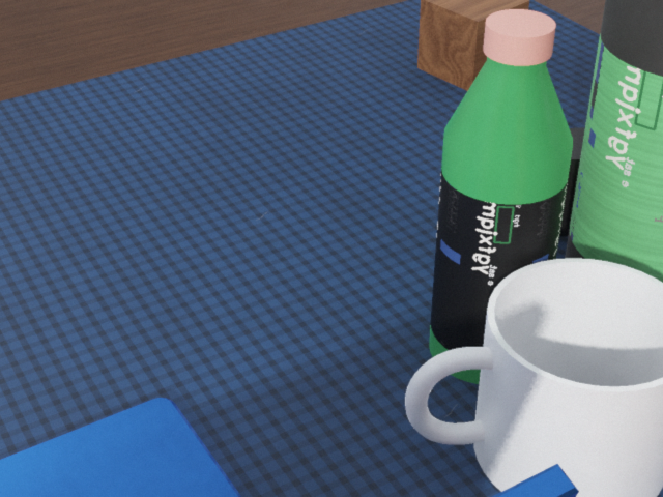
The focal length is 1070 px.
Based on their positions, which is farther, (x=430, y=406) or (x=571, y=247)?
(x=571, y=247)

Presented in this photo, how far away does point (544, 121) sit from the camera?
1.553 ft

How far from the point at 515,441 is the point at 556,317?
79 mm

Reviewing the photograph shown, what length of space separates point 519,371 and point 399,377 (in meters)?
0.116

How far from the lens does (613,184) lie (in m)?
0.534

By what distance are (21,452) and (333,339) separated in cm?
17.4

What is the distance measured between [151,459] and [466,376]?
166mm

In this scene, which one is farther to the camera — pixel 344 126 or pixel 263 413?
pixel 344 126

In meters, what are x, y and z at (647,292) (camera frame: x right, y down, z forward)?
(0.145, 0.020, 0.495)

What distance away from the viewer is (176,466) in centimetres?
48.7

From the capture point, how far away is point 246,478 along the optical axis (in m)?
0.497

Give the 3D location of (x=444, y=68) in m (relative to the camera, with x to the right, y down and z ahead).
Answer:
(0.087, -0.137, 0.822)

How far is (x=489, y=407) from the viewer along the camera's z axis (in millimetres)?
480

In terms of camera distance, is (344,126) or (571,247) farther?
(344,126)

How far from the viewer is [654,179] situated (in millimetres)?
518

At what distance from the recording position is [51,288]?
614 millimetres

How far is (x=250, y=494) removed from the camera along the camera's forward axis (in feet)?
1.606
